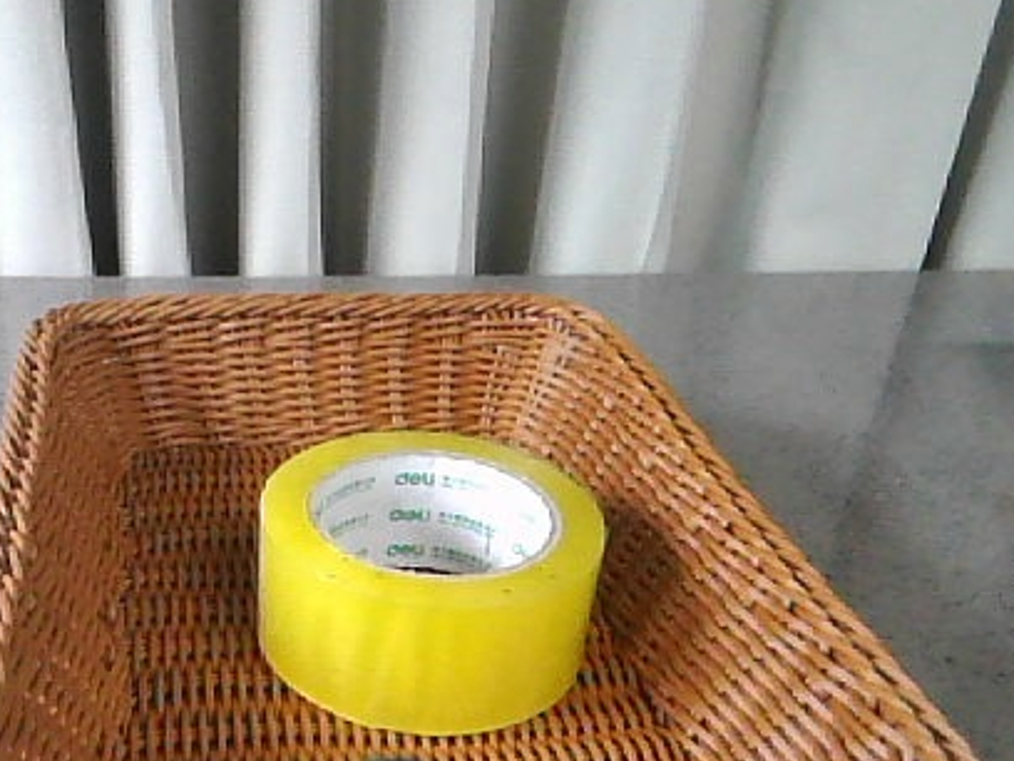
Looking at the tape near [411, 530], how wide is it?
103 millimeters

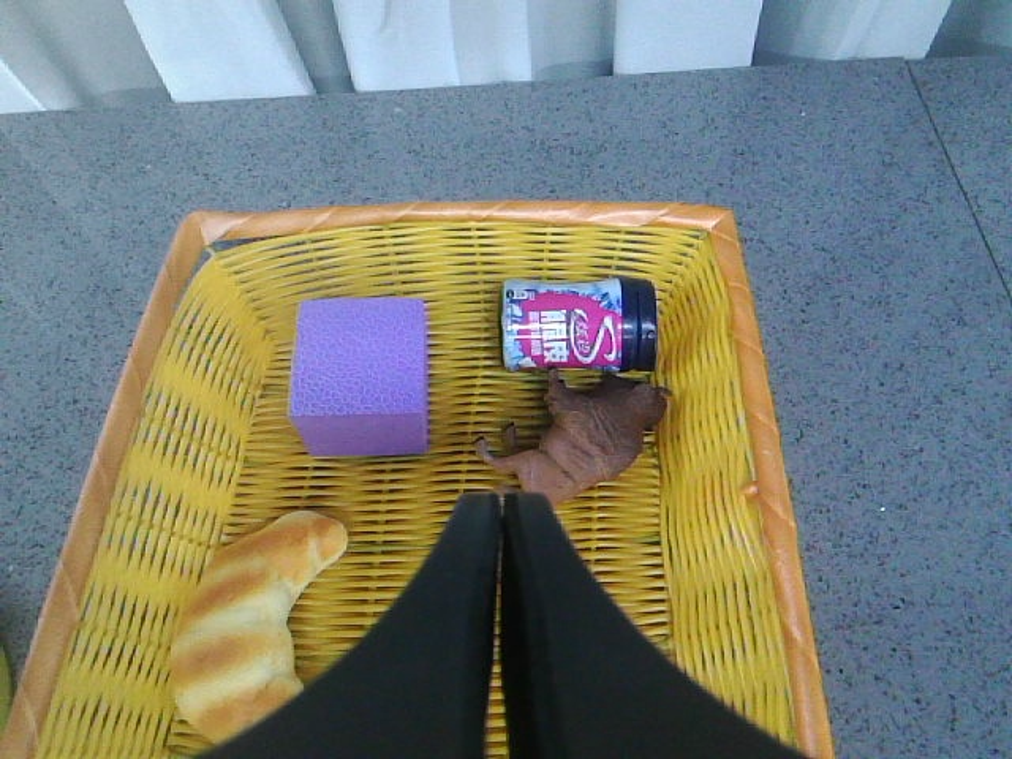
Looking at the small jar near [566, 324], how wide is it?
42 millimeters

